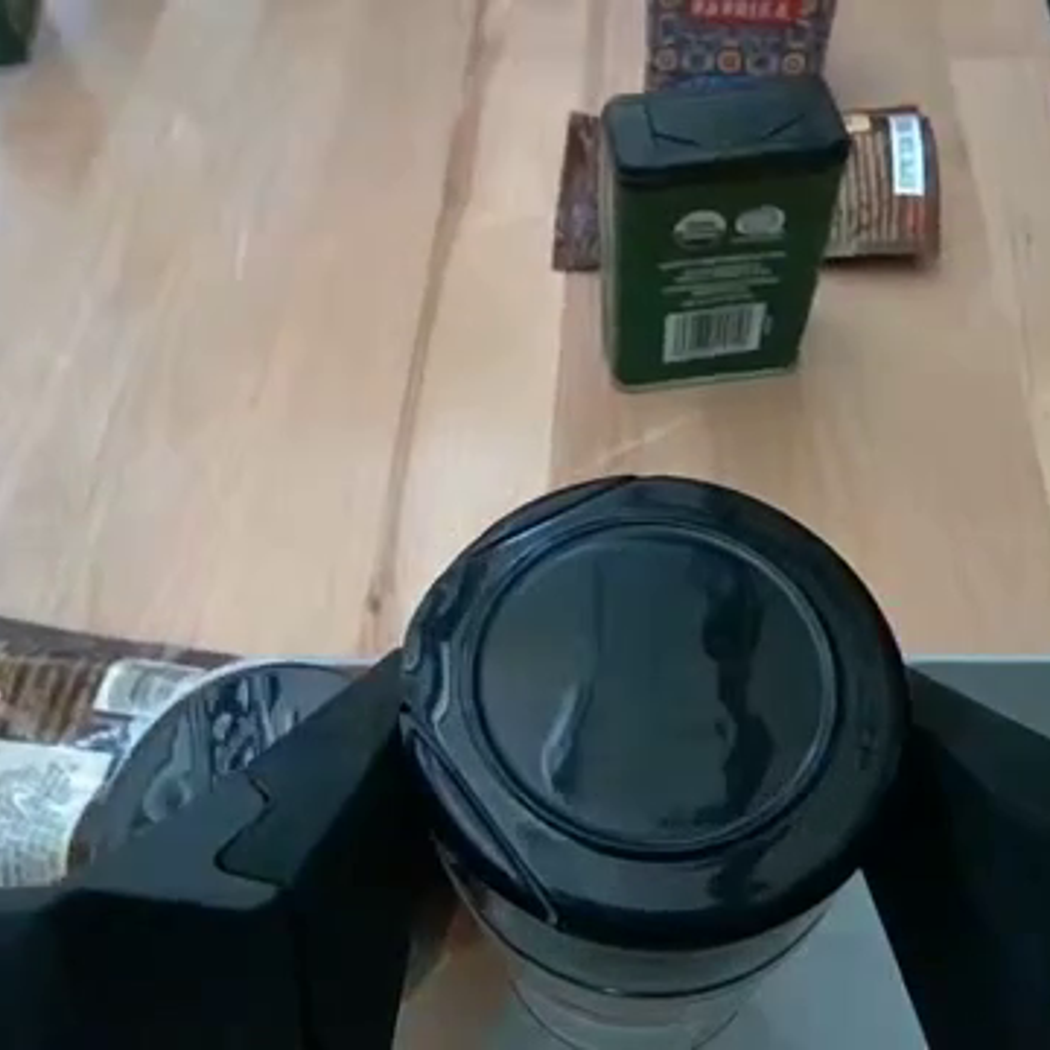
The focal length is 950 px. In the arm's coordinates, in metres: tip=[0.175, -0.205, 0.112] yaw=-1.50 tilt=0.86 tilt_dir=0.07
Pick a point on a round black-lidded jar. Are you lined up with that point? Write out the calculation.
Round black-lidded jar: at (654, 666)
Going straight down, the gripper lands at: (622, 699)
Offset right in the image ≈ 0.001 m
Offset up in the image ≈ -0.007 m (measured in the arm's xy plane; from this camera angle, the point appears above the landing spot)
Image right, in the arm's axes = (cos(yaw), sin(yaw)) = (cos(-1.50), sin(-1.50)) = (0.071, -0.997)
Image up, in the arm's axes = (-sin(yaw), cos(yaw)) = (0.997, 0.071)
Move = offset right × image right + offset up × image up = 0.001 × (0.071, -0.997) + (-0.007) × (0.997, 0.071) = (-0.007, -0.001) m
Target = tip + move = (0.175, -0.205) + (-0.007, -0.001) = (0.168, -0.206) m
Distance to move = √((-0.007)² + (-0.001)²) = 0.007 m
Lined up (within 0.02 m)? 0.007 < 0.02, so yes
